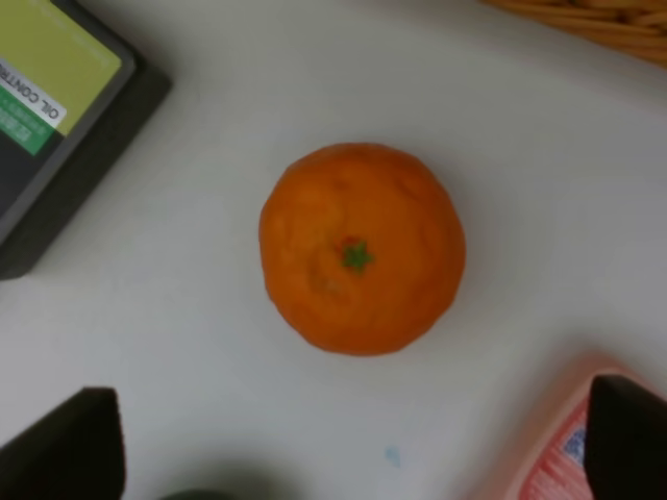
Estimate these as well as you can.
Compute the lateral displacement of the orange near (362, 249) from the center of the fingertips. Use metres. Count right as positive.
+0.005
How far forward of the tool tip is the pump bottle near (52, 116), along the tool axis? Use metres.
0.115
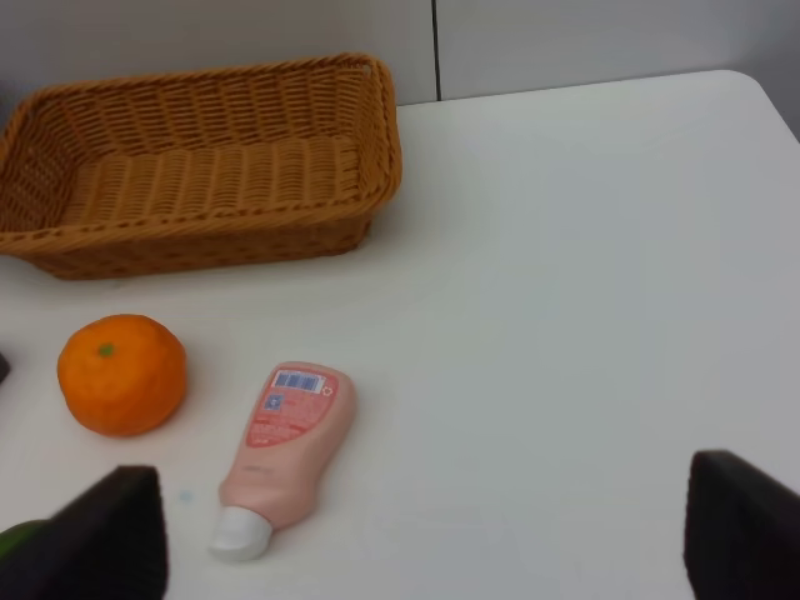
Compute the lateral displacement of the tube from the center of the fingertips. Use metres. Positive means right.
-0.061
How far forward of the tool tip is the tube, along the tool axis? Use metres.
0.225
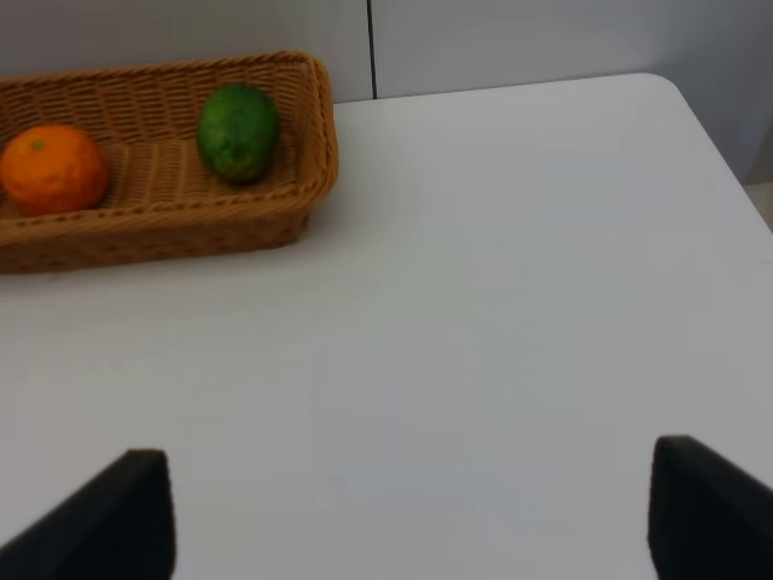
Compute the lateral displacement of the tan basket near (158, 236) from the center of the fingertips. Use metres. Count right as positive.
-0.150
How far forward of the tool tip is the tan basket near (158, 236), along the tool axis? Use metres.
0.354
